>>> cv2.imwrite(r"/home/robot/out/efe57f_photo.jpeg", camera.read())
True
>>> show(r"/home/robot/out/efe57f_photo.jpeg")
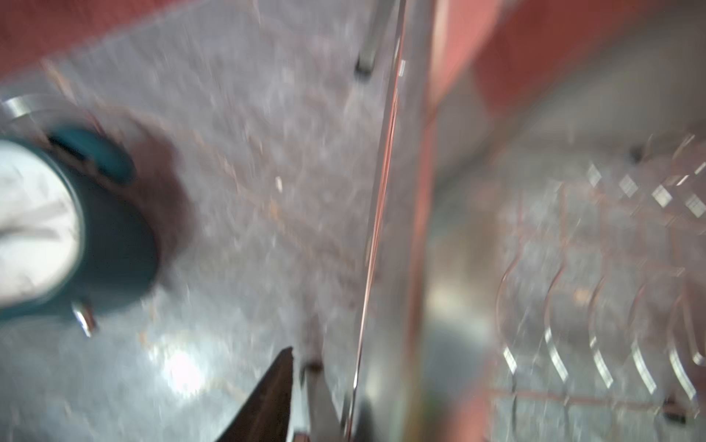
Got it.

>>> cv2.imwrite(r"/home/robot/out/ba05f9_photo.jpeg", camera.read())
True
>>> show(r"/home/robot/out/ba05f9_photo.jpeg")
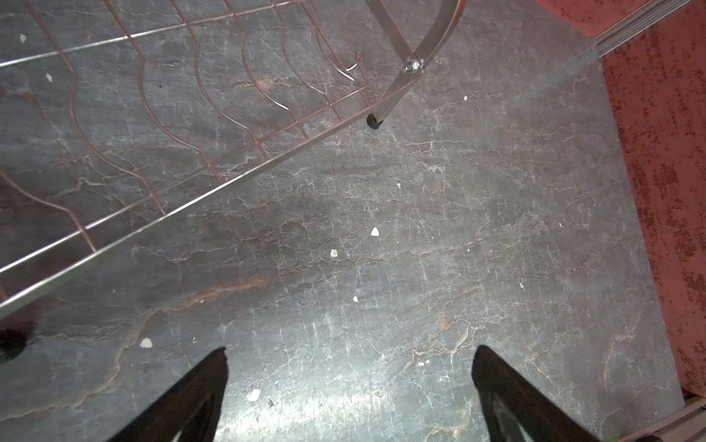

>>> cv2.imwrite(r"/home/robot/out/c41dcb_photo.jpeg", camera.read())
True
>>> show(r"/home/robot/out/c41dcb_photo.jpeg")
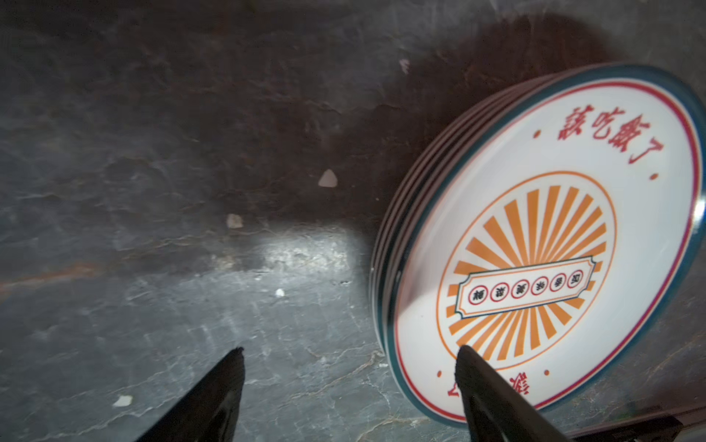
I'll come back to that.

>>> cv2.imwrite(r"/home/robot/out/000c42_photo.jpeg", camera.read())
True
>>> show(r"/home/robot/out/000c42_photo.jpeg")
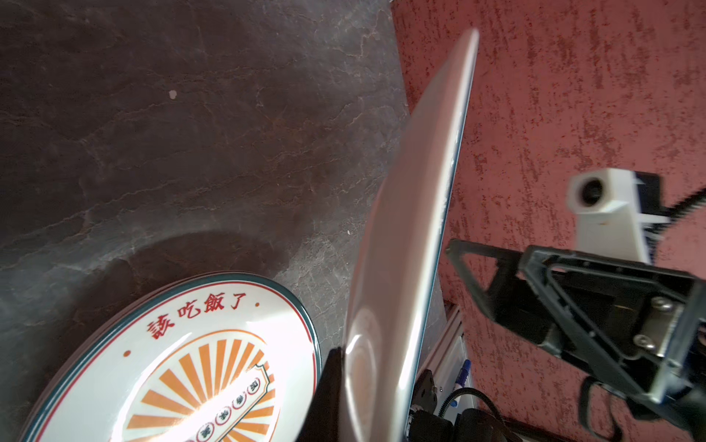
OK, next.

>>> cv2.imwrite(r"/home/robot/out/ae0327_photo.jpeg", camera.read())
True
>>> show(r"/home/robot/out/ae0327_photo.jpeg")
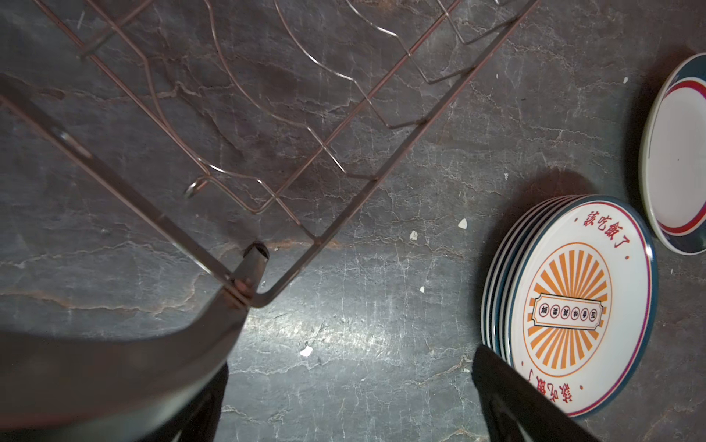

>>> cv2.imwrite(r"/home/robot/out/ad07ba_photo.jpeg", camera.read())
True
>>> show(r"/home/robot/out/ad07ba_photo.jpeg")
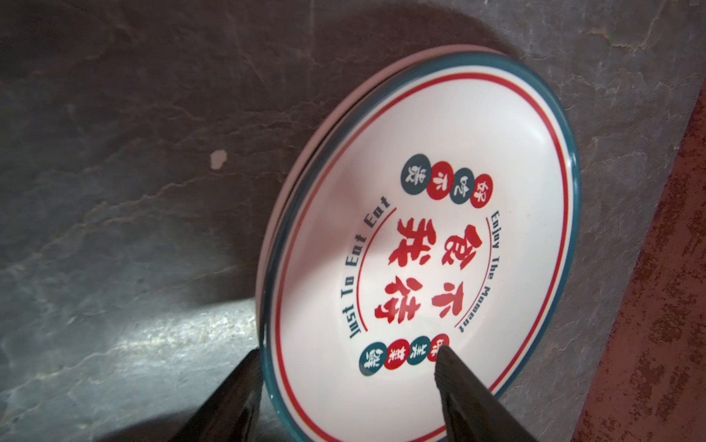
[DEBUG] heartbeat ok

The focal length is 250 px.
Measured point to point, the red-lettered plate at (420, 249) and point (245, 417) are 100 mm apart.
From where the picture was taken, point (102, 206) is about 85 mm away.
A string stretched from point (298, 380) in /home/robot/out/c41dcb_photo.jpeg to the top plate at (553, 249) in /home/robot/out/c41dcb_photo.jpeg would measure 164 mm.
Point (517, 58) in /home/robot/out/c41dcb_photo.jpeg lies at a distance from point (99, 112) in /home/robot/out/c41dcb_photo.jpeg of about 184 mm.
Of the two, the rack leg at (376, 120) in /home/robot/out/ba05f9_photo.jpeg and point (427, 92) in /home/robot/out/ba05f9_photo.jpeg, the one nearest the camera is the rack leg at (376, 120) in /home/robot/out/ba05f9_photo.jpeg.
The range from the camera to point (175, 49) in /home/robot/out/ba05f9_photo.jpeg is 207 mm.
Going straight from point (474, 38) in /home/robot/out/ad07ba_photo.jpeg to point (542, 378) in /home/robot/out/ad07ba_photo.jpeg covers 323 mm.
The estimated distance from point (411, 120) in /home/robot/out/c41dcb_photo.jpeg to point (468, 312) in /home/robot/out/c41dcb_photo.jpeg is 97 mm.
